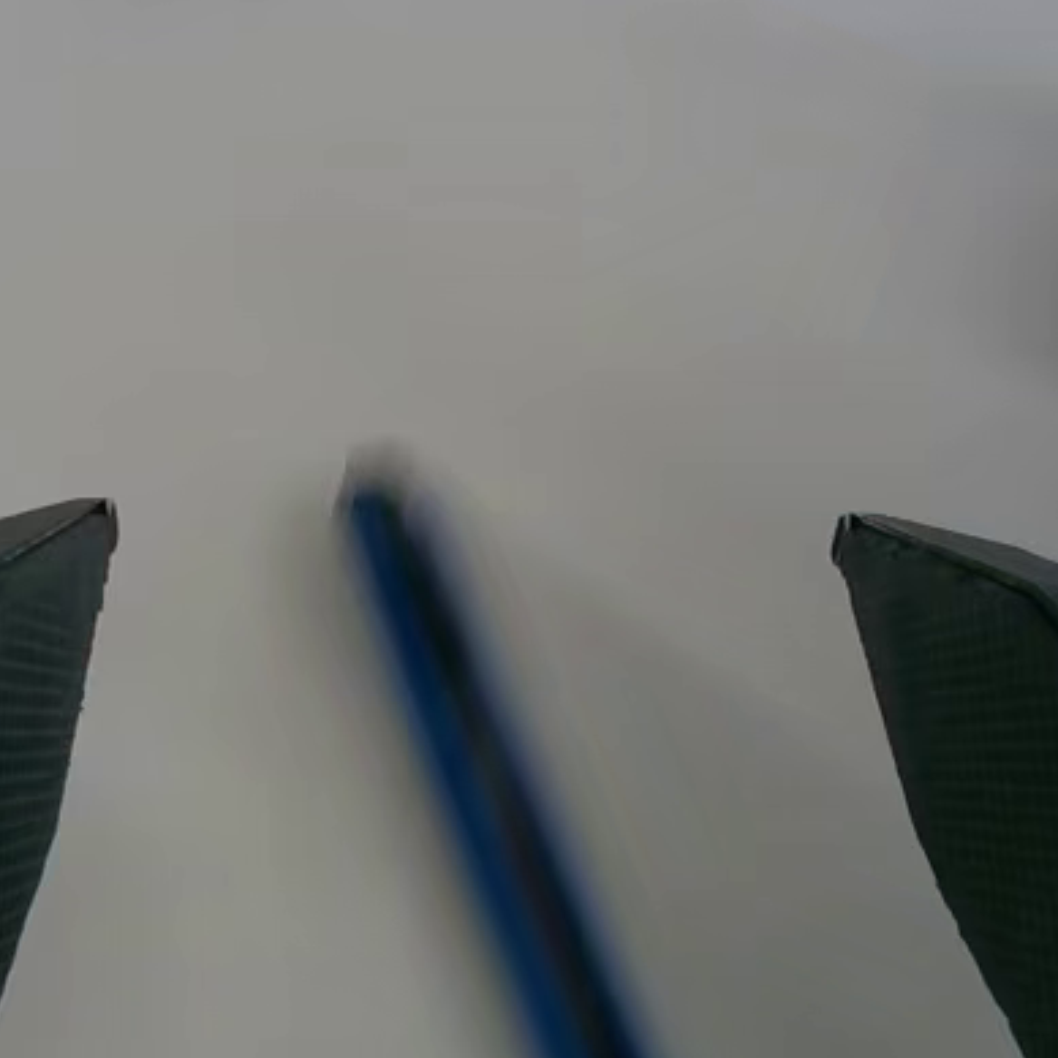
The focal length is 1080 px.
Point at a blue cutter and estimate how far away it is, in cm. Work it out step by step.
Pixel: (490, 806)
Edges: (449, 819), (533, 786)
Span in the image = √((533 − 449)² + (819 − 786)²) = 90 px
Physical span ≈ 1.3 cm
Distance = focal length × physical span / span in the image = 1080 × 1.3 / 90 = 15.6 cm
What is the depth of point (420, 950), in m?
0.139
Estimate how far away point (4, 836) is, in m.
0.075
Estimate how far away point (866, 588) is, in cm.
9.9
